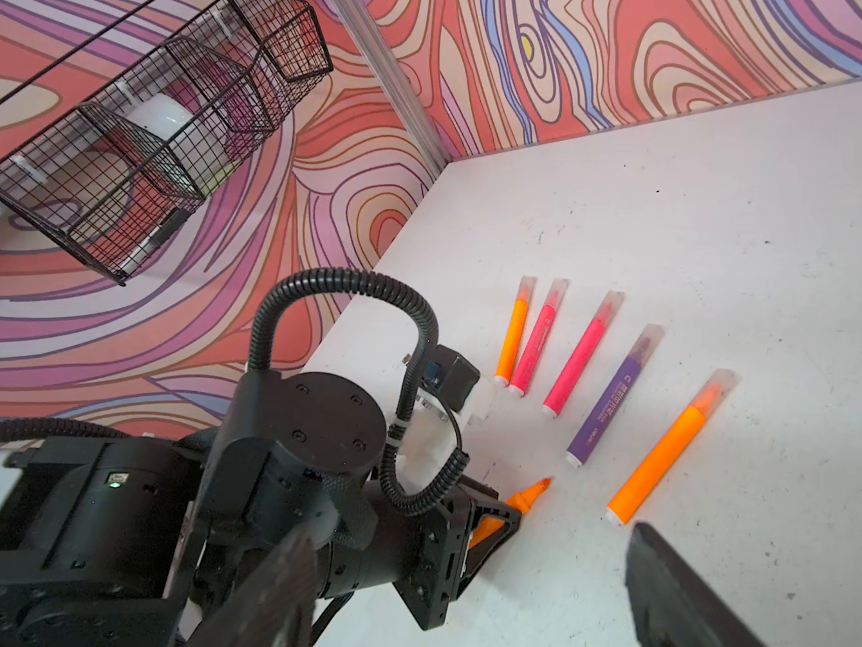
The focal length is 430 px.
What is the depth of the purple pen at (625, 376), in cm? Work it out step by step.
Actual span ≈ 14.1 cm
Edge pixels: (571, 463), (657, 325)
Apparent span = √((657 - 571)² + (463 - 325)²) = 163 px
Depth = focal length × actual span / apparent span = 430 × 14.1 / 163 = 37.2 cm
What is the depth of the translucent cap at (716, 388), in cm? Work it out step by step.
Actual span ≈ 3.9 cm
Edge pixels: (699, 410), (731, 371)
Apparent span = √((731 - 699)² + (410 - 371)²) = 50 px
Depth = focal length × actual span / apparent span = 430 × 3.9 / 50 = 33.5 cm
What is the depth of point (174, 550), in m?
0.203
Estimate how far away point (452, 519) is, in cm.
25.6
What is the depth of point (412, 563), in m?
0.270
